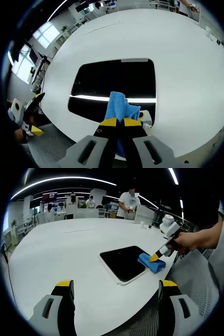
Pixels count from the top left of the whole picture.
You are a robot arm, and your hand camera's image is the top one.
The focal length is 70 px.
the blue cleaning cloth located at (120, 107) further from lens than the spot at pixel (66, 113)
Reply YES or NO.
NO
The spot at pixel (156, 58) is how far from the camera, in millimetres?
about 152 mm
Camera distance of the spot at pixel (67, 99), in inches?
about 7.2 in
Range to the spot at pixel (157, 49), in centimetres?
about 16.1 cm
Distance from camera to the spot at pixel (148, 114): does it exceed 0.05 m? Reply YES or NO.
YES
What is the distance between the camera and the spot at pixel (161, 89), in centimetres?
about 12.3 cm
